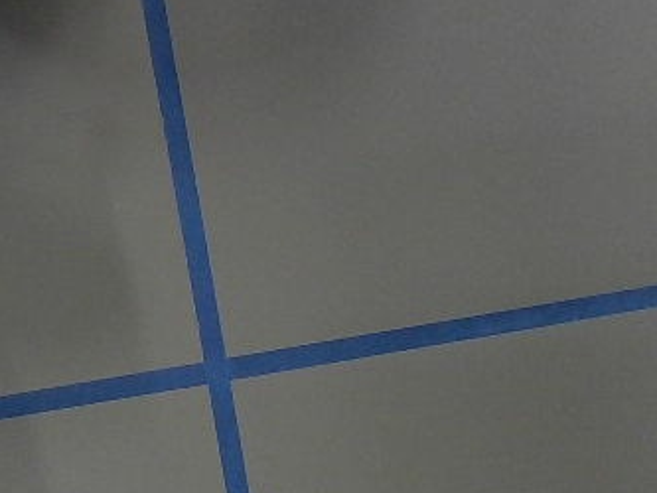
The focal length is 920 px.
### Distance of the spot at pixel (212,383) from camera < 100 cm?
[A] Yes [B] No
A

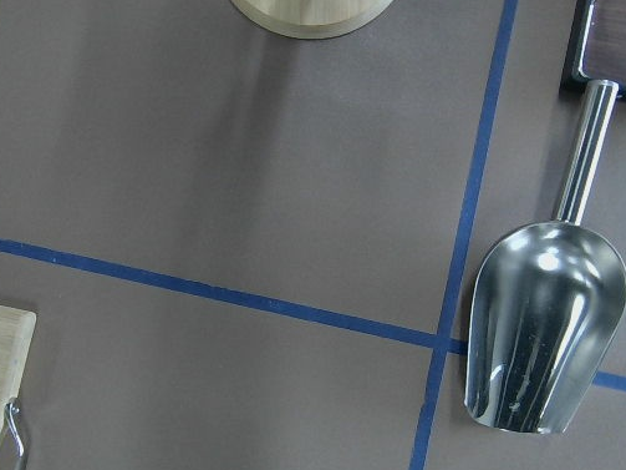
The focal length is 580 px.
### Distance of the spot at pixel (283,80) from camera < 20 cm?
[A] Yes [B] No
B

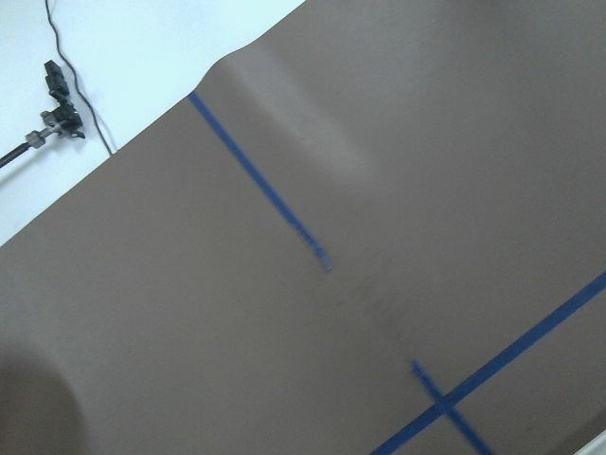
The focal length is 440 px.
### Distance of the spot at pixel (537,125) from camera < 56 cm?
[A] Yes [B] No
A

